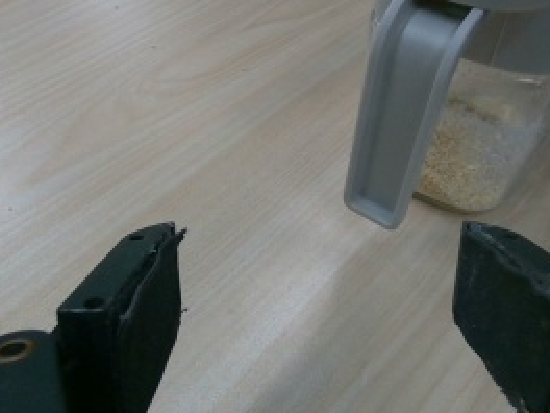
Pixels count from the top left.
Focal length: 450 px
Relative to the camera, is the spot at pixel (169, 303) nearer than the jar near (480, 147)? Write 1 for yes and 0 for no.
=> 1
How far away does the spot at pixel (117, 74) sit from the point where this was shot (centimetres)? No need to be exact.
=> 26
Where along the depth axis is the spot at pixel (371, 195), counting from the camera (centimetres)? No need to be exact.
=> 15
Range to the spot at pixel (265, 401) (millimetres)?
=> 141
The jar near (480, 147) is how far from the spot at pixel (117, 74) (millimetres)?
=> 197
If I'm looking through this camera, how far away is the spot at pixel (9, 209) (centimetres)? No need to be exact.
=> 20
